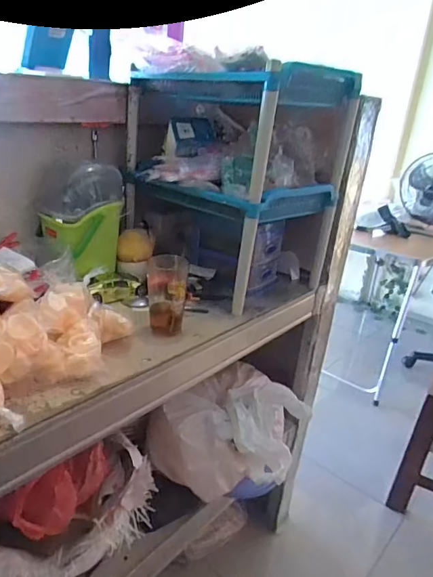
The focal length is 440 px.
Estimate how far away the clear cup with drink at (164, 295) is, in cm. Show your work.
Opposite edges: (169, 254), (163, 335)
Actual size ≈ 13.9 cm
Size in pixels = √((169 - 163)² + (335 - 254)²) = 81 px
Distance from the camera = focal length · actual size / size in pixels = 440 · 13.9 / 81 = 75.5 cm
